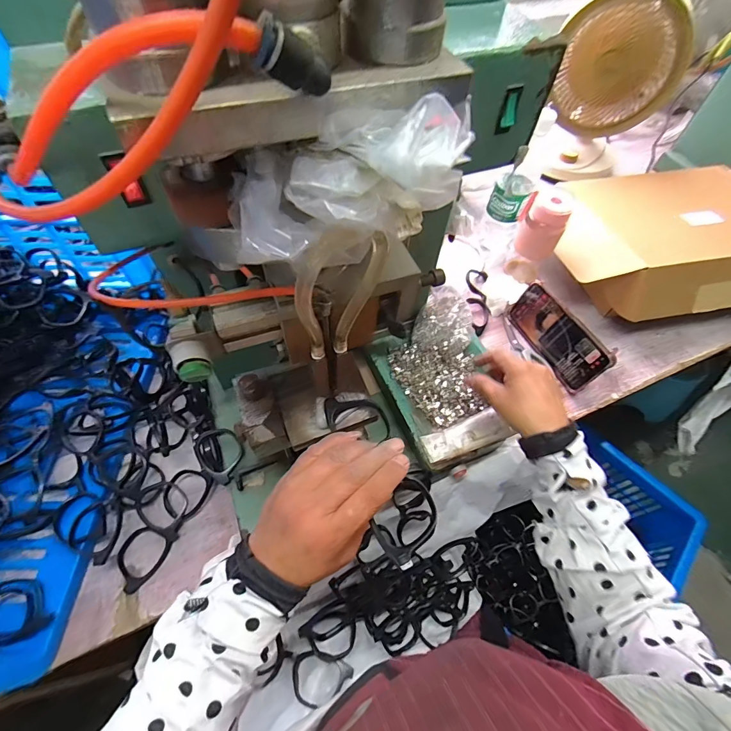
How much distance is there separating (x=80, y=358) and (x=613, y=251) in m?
0.795

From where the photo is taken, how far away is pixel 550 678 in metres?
0.251

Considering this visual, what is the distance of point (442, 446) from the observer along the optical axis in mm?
433

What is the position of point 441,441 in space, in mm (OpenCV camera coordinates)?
(88, 88, 437)

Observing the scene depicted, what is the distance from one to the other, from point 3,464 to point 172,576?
0.761 ft

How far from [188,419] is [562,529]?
0.454 metres

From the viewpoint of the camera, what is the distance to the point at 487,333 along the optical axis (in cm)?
62.5

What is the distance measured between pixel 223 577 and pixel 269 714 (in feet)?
0.896

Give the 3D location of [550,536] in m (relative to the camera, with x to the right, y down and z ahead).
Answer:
(0.185, 0.170, 0.379)

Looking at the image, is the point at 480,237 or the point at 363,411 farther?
the point at 480,237

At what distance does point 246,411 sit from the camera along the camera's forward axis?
0.317m

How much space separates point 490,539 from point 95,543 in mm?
758

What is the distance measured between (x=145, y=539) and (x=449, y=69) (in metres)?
0.508

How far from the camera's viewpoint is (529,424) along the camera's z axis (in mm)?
373

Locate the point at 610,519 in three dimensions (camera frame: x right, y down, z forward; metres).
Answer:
(0.226, 0.142, 0.351)

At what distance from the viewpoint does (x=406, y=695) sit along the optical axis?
0.268 m

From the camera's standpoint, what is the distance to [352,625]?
0.453m

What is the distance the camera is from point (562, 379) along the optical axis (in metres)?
0.572

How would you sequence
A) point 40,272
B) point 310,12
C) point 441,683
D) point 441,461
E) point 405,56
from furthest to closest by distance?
point 40,272 → point 441,461 → point 441,683 → point 405,56 → point 310,12

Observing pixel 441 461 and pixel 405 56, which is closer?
pixel 405 56

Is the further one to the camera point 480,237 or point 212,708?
point 480,237

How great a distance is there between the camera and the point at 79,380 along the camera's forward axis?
19.73 inches

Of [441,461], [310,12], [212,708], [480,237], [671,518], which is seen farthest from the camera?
[671,518]
